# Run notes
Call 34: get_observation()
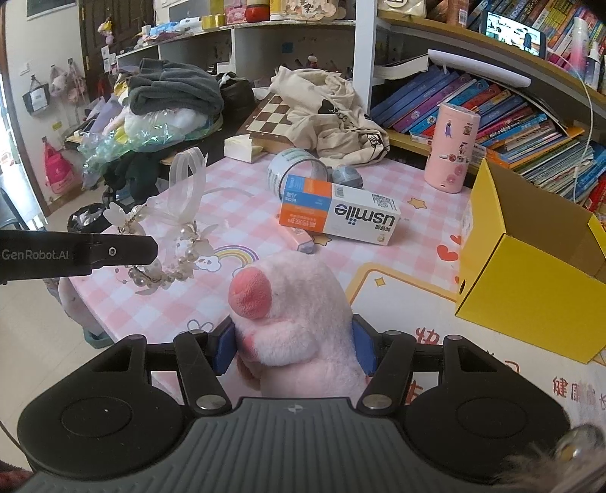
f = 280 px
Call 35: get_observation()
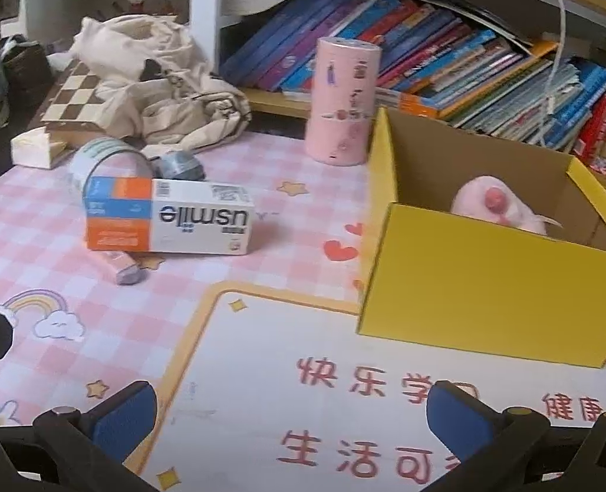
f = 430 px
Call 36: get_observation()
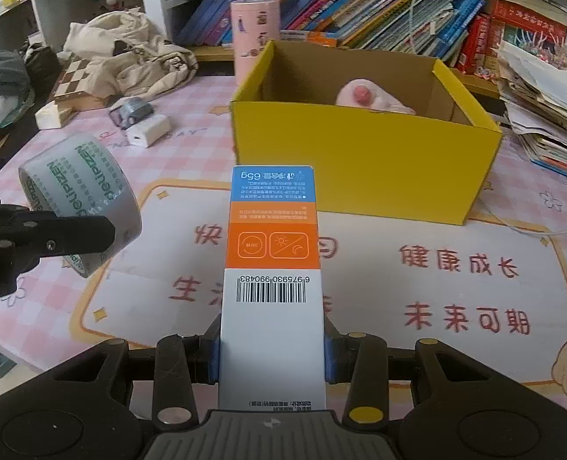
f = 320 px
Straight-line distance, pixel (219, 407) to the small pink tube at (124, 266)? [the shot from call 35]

15.4 cm.

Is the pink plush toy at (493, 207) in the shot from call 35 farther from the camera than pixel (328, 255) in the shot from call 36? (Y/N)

Y.

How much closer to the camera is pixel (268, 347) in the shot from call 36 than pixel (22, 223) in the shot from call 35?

30.8 cm.

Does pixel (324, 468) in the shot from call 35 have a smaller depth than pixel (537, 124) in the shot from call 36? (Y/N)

Y.

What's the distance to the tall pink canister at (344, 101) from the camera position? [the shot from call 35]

54.0 cm.

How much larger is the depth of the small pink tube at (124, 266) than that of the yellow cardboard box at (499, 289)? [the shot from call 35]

5.6 cm.

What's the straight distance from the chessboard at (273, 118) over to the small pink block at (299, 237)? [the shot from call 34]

35.4 cm.

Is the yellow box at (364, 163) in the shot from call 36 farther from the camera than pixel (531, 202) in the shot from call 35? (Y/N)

N.

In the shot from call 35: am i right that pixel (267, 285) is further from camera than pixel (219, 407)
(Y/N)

Y.

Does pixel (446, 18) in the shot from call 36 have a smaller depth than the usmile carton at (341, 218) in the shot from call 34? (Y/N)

N.

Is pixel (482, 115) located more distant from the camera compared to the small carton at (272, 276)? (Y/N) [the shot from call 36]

Y.

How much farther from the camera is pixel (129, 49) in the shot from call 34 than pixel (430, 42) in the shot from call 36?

49.9 cm.

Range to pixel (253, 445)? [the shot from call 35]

25.3 cm.

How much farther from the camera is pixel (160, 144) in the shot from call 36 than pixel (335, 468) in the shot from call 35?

18.7 cm.

